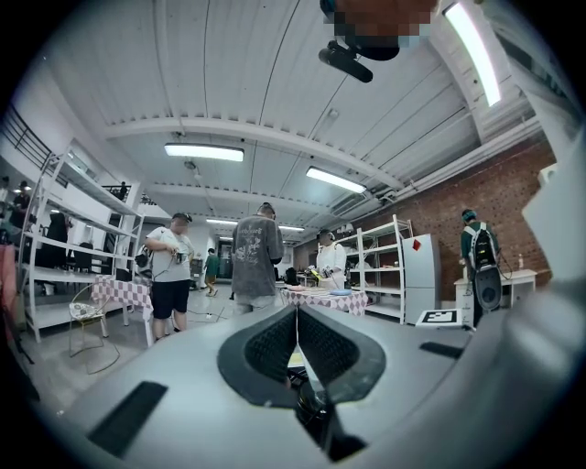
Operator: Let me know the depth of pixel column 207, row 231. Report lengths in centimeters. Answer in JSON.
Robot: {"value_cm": 525.6}
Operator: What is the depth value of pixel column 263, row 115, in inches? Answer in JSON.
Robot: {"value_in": 56.9}
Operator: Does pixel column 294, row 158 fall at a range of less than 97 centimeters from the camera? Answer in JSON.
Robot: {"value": false}
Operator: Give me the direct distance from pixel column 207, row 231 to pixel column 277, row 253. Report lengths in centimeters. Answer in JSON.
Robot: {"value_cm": 551.9}
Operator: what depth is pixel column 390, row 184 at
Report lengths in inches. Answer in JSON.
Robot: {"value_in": 100.7}
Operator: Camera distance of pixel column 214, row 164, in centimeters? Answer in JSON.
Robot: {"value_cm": 226.6}
